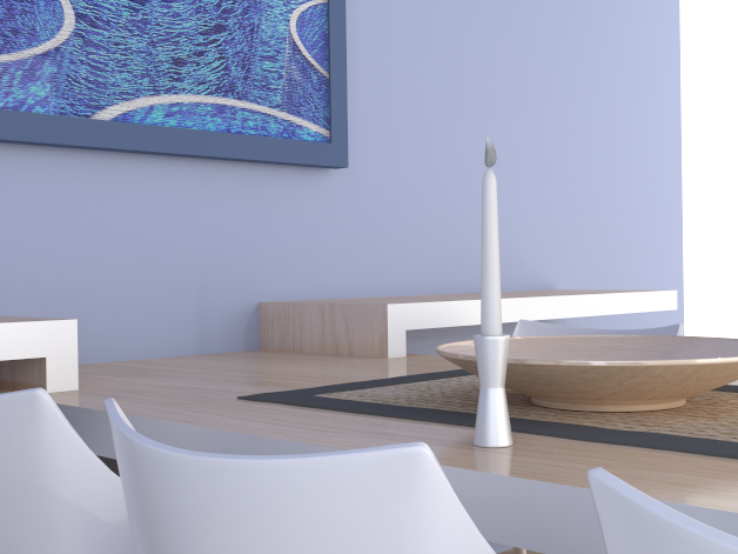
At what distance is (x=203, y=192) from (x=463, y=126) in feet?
3.33

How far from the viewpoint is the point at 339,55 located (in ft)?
9.11

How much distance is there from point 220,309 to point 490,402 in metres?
1.52

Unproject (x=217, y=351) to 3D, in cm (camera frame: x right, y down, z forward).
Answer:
(-37, 18, 258)

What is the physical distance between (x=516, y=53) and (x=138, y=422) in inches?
91.9

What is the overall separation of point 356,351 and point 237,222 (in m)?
0.48

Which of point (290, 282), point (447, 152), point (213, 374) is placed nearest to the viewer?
point (213, 374)

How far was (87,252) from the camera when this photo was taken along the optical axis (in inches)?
91.9

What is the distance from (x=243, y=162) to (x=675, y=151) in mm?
2177

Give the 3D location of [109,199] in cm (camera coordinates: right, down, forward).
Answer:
(-59, -18, 237)

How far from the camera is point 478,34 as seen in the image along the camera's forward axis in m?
3.30

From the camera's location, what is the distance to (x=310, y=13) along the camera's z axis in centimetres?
271

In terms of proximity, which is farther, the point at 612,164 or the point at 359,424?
the point at 612,164

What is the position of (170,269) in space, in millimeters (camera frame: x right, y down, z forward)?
(-471, -17, 2487)

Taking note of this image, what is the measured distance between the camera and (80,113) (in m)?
2.25

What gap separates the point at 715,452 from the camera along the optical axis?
3.54ft

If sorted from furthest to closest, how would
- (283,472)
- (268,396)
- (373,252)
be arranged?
1. (373,252)
2. (268,396)
3. (283,472)

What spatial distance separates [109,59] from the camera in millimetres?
2299

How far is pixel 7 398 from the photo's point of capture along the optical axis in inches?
46.0

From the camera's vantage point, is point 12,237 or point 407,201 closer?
point 12,237

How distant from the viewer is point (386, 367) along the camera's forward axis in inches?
83.7

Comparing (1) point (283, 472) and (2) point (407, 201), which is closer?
(1) point (283, 472)

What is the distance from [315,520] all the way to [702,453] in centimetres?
49
